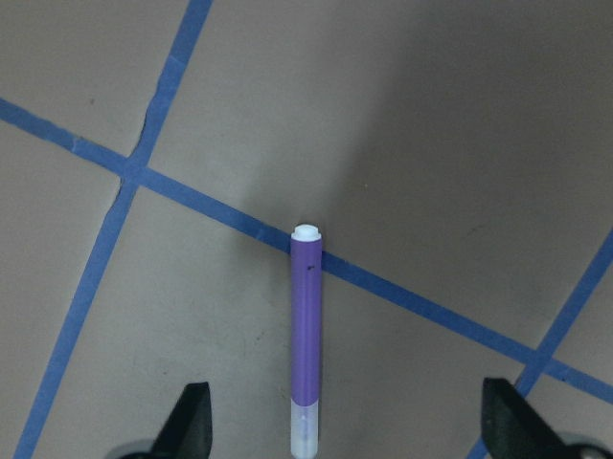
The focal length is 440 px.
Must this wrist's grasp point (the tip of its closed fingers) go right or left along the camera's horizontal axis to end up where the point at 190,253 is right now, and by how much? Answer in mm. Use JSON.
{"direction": "left", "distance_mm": 75}

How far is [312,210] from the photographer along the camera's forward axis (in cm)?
22.9

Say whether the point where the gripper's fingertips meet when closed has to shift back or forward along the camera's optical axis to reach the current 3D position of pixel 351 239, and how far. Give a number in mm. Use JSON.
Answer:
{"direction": "forward", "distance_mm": 72}

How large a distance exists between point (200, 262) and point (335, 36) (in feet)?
0.433

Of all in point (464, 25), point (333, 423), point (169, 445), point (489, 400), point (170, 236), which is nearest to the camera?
point (169, 445)

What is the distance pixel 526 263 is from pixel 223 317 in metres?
0.165

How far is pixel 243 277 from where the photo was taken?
23.8cm

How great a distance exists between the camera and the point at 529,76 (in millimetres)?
214

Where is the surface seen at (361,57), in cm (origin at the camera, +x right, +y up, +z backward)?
(2.5, 8.3, -21.3)

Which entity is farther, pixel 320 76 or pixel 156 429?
pixel 156 429

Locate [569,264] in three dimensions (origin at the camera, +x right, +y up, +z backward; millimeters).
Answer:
(138, -18, -235)

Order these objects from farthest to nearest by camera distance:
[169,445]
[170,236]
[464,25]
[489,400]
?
[170,236], [464,25], [489,400], [169,445]

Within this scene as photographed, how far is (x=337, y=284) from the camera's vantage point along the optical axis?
0.238 meters

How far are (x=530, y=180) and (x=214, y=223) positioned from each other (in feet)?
0.535

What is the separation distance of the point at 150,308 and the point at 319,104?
0.461 ft

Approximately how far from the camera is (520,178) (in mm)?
225

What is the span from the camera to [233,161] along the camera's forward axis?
22.4cm

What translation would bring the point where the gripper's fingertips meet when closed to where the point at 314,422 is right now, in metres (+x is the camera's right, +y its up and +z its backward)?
(-0.009, -0.050, -0.089)

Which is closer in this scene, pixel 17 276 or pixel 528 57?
pixel 528 57

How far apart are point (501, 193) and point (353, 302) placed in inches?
3.73

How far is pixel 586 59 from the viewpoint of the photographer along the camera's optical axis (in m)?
0.212

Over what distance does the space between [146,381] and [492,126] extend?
230mm

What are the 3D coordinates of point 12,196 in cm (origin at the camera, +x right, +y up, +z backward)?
(-15.2, 1.8, -22.8)

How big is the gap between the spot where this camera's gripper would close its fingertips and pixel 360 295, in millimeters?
84

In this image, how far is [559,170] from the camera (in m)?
0.224

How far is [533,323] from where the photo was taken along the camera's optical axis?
242 mm

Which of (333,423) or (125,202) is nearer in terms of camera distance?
(125,202)
